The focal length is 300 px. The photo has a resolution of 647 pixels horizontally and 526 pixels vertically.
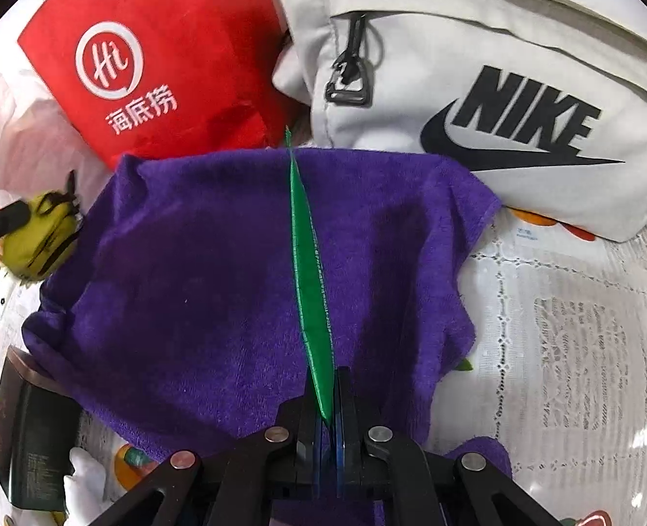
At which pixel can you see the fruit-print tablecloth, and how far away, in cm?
(580,336), 12.8 cm

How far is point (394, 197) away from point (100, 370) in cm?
24.8

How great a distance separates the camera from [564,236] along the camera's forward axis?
167 mm

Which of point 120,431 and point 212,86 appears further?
point 212,86

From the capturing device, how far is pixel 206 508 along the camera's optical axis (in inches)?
2.13

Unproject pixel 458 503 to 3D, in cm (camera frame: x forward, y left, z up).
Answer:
(5.0, -3.3, -5.7)

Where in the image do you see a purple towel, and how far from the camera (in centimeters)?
(205, 278), 19.9 centimeters

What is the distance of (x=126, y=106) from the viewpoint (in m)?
0.212

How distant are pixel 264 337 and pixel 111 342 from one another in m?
0.134

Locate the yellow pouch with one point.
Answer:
[37, 244]

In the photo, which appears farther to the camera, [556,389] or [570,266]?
[570,266]

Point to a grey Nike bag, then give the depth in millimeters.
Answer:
[492,88], 127 millimeters

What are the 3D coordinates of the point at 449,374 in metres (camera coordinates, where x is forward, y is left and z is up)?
(0.137, -0.065, -0.056)

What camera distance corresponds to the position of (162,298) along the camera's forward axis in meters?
0.197

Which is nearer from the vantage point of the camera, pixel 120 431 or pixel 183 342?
pixel 120 431

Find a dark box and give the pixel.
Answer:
(30,443)

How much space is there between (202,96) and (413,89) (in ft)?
0.550

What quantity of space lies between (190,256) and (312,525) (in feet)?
0.642

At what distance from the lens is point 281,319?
0.560 feet

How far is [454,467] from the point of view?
0.060 metres

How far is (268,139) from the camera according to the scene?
255mm

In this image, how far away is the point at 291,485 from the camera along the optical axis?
0.194 ft

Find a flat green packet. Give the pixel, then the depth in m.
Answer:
(309, 288), 0.098 m
